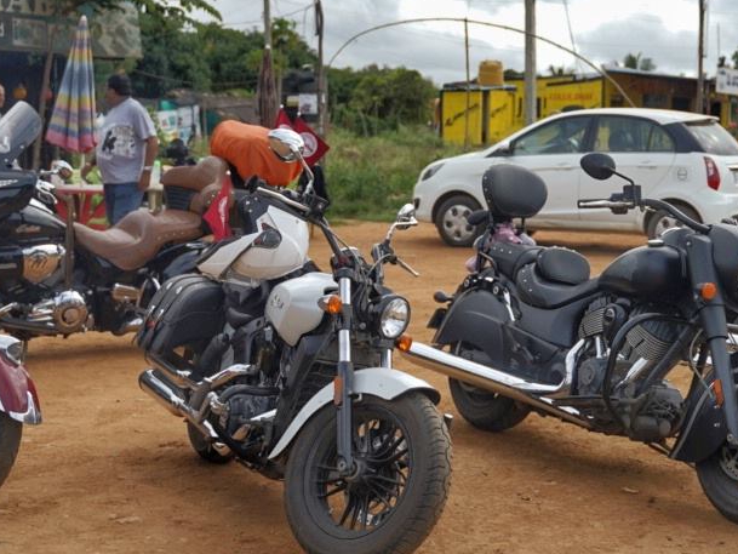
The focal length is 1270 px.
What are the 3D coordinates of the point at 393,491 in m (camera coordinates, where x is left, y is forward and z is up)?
(-0.09, 4.17, -0.69)

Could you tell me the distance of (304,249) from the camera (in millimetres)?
4745

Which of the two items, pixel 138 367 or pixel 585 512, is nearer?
pixel 585 512

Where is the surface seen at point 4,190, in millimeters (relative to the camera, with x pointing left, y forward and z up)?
(1830, 6628, 447)

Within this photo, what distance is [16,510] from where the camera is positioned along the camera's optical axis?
483 cm

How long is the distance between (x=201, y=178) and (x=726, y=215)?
6392mm

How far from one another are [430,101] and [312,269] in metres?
36.1

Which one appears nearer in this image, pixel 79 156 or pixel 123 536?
pixel 123 536

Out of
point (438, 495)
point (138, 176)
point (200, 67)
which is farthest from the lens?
point (200, 67)

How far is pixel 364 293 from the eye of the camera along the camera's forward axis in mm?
4294

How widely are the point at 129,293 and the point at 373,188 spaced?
1095 cm

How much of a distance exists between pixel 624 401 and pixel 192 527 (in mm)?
1689

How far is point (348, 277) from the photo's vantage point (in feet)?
14.1

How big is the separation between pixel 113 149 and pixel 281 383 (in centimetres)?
588

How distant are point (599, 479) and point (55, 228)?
11.4 feet

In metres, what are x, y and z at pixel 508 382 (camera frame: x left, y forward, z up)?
(-0.60, 5.42, -0.45)

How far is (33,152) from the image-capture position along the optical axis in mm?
15368

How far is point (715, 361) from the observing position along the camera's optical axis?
15.1 feet

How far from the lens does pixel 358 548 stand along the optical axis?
4030 mm

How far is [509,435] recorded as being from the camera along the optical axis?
244 inches

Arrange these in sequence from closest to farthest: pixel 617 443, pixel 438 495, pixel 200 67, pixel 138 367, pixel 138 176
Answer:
pixel 438 495 → pixel 617 443 → pixel 138 367 → pixel 138 176 → pixel 200 67

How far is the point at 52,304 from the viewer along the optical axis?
285 inches

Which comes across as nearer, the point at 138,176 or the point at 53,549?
the point at 53,549
